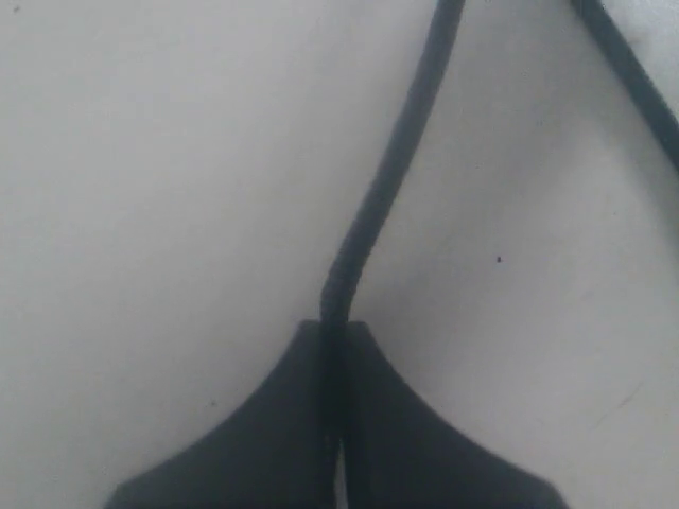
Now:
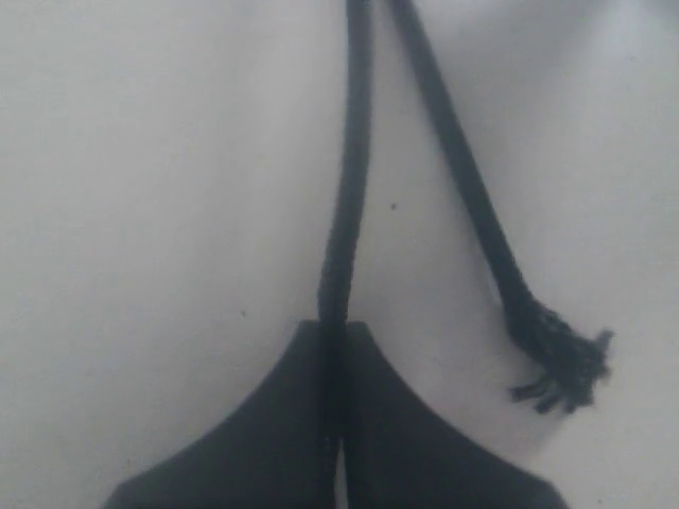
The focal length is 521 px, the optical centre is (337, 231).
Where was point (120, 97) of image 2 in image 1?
[250, 143]
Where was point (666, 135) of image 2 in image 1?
out of view
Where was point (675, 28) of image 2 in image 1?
out of view
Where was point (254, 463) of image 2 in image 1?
on the gripper
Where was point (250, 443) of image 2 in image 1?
on the gripper
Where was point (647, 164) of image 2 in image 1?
out of view
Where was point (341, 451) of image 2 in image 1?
on the gripper
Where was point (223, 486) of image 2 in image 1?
on the gripper
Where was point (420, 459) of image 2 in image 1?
on the gripper
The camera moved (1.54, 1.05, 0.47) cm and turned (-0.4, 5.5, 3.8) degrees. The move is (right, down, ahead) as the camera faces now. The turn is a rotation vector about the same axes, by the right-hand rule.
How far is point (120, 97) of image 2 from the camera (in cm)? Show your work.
Match in image 1: (250, 143)
Lens distortion: small
Corrected for the turn = (250, 143) rotated by (0.4, -5.5, -3.8) degrees = (192, 145)
Parallax in x = 192 - 120 = 72 px
Pixels from centre = 192 - 337 = -145 px
Depth = (focal length * move right - pixels from centre * move ahead) / parallax = (521 * 1.54 - (-145) * 0.47) / 72 = (802.34 - (-68.15)) / 72 = 870.49 / 72 = 12.1 cm
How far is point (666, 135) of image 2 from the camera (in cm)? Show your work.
Match in image 1: out of view, so can't triangulate
Depth by eye ≈ 19.0 cm
